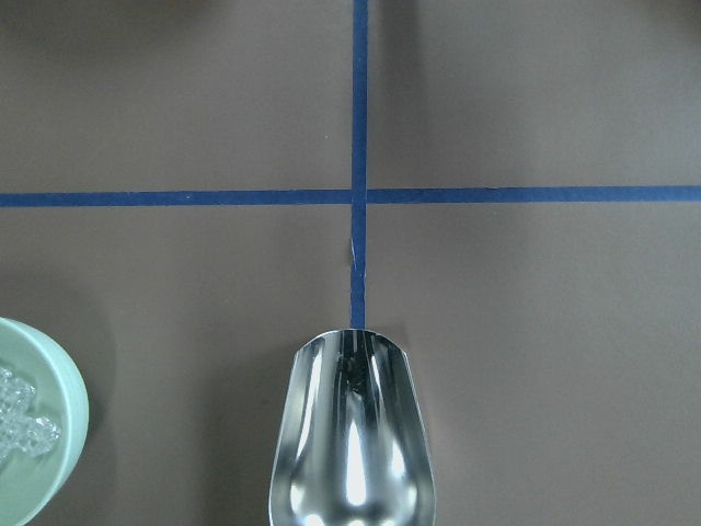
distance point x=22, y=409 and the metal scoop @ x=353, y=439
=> It comes to 231 millimetres.
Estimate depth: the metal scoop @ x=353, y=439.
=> Depth: 313 millimetres.
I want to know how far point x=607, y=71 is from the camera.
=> It's 336 millimetres away.
